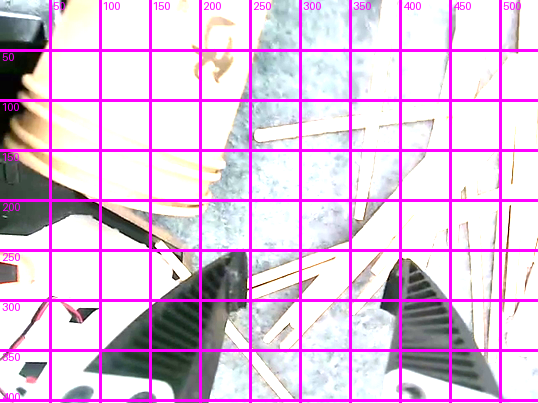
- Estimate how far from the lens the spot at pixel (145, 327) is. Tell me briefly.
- 4 in or so.
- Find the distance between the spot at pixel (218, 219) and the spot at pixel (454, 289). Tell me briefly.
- Just about 6 in.
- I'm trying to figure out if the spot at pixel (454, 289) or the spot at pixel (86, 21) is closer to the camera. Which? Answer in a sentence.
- The spot at pixel (86, 21) is in front.
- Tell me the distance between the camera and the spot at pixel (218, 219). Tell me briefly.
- Depth: 8 in.
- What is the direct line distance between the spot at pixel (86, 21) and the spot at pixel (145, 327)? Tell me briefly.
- Roughly 4 in.
